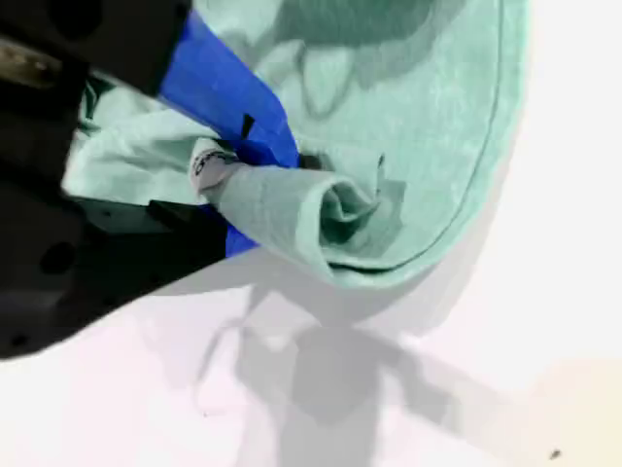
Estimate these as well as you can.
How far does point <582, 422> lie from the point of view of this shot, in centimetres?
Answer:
10.0 centimetres.
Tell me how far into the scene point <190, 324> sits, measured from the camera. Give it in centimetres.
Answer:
16.9 centimetres.
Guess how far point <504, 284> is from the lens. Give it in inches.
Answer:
4.5 inches.
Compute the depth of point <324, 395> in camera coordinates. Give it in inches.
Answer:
5.3 inches.
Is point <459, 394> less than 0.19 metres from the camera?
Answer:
Yes.
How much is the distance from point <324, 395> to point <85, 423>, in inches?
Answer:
4.9 inches.
